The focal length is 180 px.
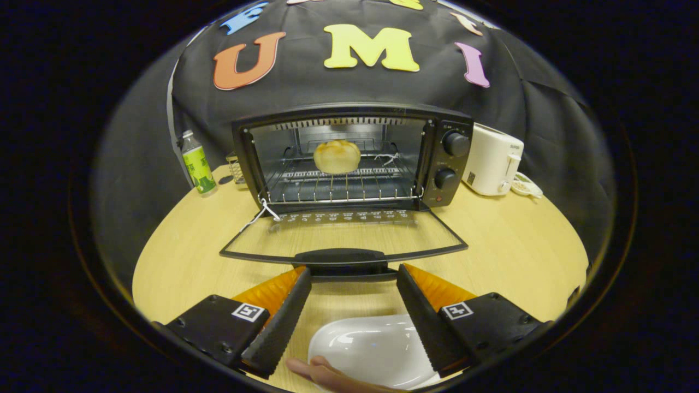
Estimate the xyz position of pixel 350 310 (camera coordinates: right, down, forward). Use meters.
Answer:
(-0.004, 0.131, 0.160)

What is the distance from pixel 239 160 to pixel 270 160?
0.06 m

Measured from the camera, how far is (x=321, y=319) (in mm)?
149

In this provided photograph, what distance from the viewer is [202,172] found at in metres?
0.32

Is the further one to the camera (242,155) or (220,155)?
(220,155)

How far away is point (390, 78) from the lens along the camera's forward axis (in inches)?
17.68

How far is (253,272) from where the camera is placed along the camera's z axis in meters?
0.20

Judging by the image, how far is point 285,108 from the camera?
191 millimetres

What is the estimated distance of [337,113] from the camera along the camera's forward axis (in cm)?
17.8

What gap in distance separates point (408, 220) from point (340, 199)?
11.5 centimetres

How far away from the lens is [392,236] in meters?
0.25

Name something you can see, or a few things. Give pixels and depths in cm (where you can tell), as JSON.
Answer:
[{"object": "wire rack", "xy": [338, 188]}, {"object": "green-labelled bottle", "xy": [197, 164]}, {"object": "black toaster oven", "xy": [355, 155]}, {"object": "white plate", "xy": [371, 346]}, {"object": "white string", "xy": [260, 213]}, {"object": "white toaster", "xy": [493, 158], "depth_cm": 26.8}]

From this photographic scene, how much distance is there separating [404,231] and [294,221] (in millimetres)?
176

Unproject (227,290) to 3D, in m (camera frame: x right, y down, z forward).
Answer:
(-0.167, 0.132, 0.163)

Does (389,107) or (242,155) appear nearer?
(389,107)

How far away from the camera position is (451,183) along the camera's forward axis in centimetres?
24.0

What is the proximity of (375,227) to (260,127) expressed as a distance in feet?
0.75

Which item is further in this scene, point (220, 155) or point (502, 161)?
point (220, 155)
